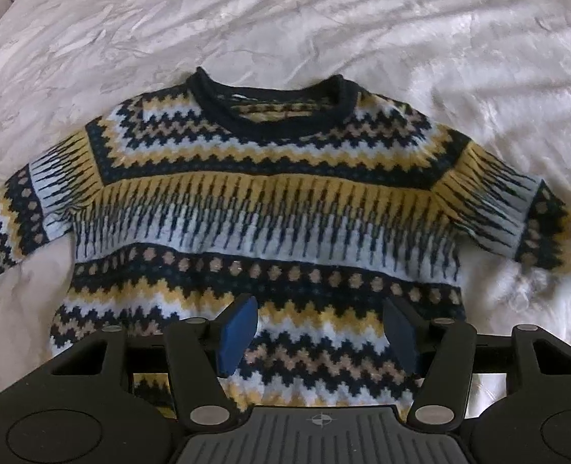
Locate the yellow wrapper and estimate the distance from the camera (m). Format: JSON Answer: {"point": null, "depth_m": null}
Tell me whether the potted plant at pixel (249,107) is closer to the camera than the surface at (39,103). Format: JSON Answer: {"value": null}
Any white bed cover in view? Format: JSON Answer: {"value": true}
